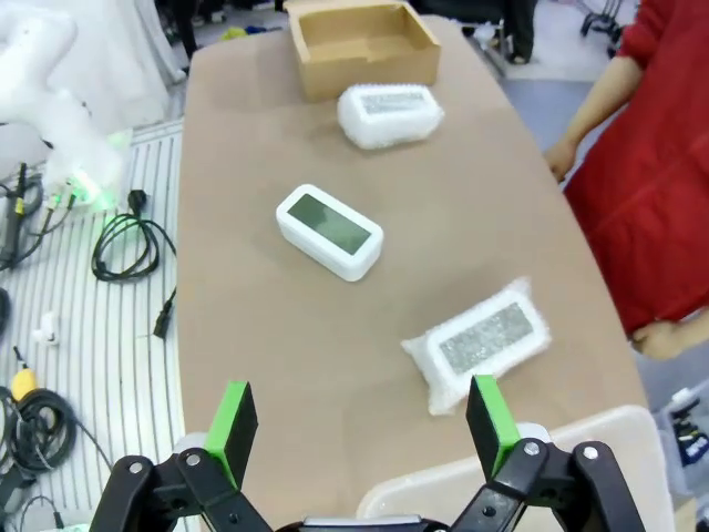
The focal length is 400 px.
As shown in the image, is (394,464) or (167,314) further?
(167,314)

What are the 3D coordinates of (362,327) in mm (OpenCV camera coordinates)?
(10, 64, 490)

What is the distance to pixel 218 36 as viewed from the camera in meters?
2.245

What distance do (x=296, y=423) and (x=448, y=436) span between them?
0.574 ft

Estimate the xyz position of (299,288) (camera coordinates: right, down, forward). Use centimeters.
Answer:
(-7.0, 1.7, 51.2)

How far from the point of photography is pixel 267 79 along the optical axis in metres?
0.702

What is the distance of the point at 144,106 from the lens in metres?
1.685

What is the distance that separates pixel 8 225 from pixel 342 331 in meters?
0.790

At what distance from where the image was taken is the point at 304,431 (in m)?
0.434

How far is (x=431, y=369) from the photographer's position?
42.2 cm

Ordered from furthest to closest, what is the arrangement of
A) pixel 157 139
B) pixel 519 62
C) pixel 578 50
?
1. pixel 578 50
2. pixel 519 62
3. pixel 157 139

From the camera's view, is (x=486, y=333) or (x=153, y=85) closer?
(x=486, y=333)

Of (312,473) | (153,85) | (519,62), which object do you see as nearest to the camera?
(312,473)

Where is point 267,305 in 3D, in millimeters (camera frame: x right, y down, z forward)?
(-111, 38, 503)

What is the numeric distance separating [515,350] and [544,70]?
2476 mm

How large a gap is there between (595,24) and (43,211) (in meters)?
3.787

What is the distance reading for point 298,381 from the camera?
460 mm

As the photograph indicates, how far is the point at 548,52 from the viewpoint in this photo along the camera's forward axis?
2.274 metres

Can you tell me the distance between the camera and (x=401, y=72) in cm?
64.1

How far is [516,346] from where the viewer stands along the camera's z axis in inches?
16.51

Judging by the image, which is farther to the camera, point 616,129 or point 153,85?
point 153,85

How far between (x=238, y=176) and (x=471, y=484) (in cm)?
53.6

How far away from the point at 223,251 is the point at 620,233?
2.013 ft
